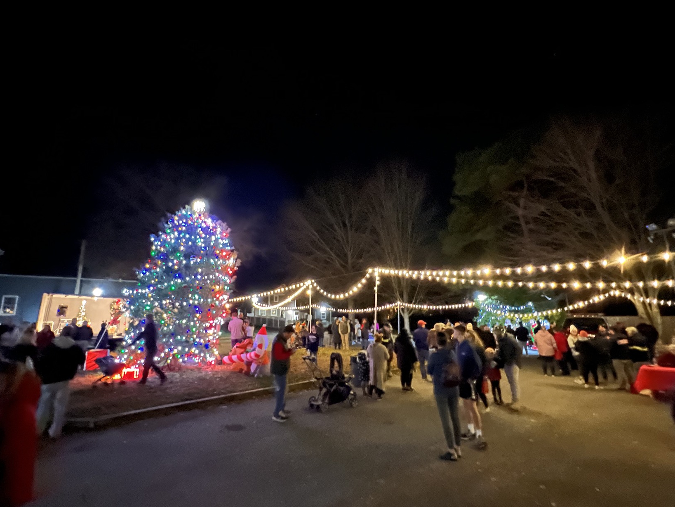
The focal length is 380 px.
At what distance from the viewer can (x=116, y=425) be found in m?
6.61

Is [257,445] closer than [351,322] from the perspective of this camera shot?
Yes

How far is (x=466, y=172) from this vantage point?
63.3 ft

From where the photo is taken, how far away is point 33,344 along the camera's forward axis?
5504mm

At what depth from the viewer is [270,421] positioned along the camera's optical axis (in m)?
6.97

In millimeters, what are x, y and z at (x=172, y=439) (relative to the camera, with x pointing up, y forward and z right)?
(-2823, 5993, -2521)

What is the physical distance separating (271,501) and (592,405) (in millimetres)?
7574

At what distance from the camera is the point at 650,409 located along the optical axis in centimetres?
789

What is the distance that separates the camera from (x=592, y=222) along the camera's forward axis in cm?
1541

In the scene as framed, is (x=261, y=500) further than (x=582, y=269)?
No

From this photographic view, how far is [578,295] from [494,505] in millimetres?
19769

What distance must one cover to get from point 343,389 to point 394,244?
54.3ft

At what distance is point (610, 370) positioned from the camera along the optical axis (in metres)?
10.9

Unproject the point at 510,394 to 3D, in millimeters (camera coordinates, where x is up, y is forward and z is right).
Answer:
(-3363, 9295, 4137)

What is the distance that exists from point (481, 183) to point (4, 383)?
18.9 m

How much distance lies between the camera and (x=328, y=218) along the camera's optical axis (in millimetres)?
27786

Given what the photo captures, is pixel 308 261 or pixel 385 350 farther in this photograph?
pixel 308 261

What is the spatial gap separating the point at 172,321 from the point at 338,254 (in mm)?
17262

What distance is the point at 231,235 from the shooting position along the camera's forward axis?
2696cm

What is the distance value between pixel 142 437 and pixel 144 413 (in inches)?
48.4

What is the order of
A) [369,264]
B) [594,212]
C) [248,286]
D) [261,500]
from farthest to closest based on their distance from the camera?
[248,286], [369,264], [594,212], [261,500]

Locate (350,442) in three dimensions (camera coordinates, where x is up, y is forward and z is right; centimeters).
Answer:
(-284, 592, 20)

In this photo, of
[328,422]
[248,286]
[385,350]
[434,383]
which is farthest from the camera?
[248,286]
